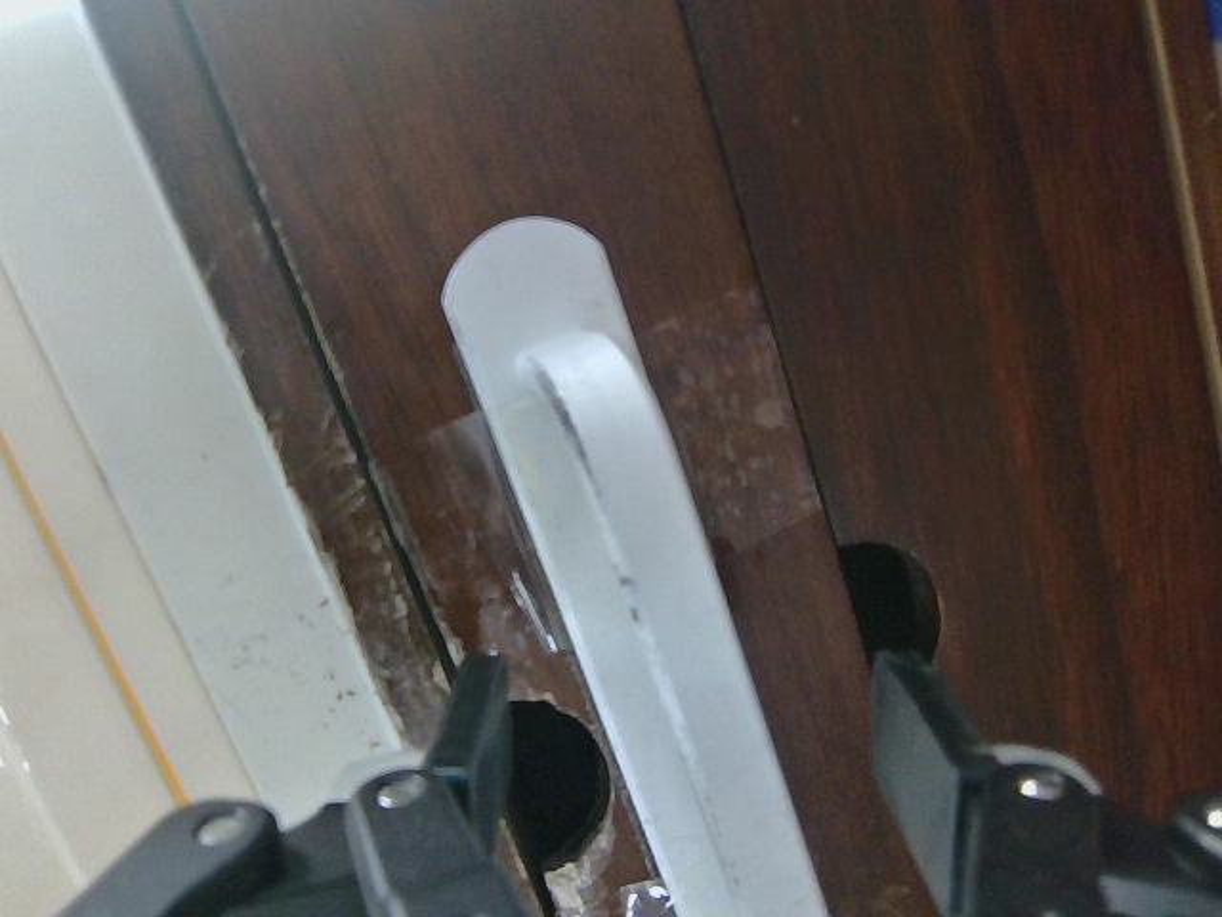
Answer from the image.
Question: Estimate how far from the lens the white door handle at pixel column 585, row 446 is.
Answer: 12.9cm

